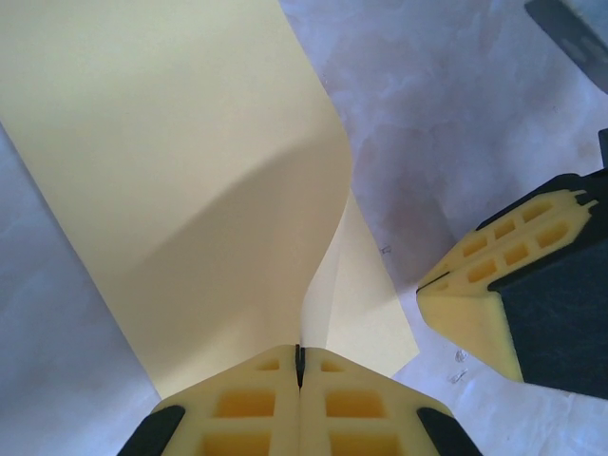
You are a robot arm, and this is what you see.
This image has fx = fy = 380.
which is nearer, the spot at pixel <395, 190> or the spot at pixel <32, 324> the spot at pixel <32, 324>
which is nearer, the spot at pixel <144, 214> or the spot at pixel <579, 124> the spot at pixel <144, 214>
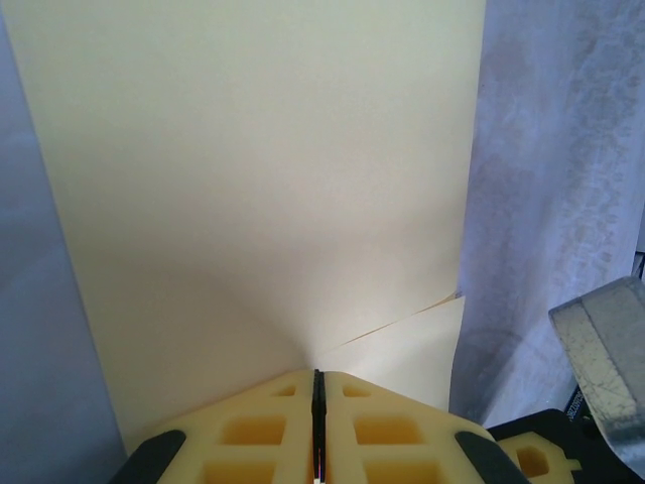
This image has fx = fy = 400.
which is nearer, the spot at pixel <406, 403> or the spot at pixel <603, 31> the spot at pixel <406, 403>
which is nearer, the spot at pixel <421, 465> or the spot at pixel <462, 31> the spot at pixel <421, 465>
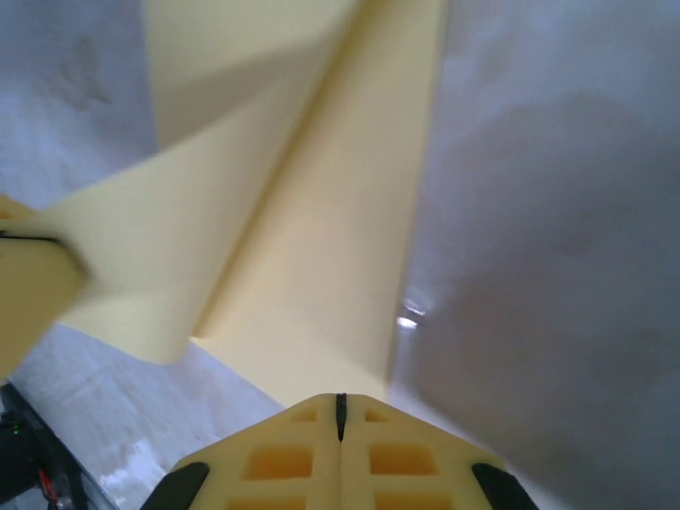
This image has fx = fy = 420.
which is nearer, the spot at pixel <663, 180> or the spot at pixel <237, 296> the spot at pixel <663, 180>
which is nearer, the spot at pixel <16, 165> or the spot at pixel <487, 53> the spot at pixel <487, 53>
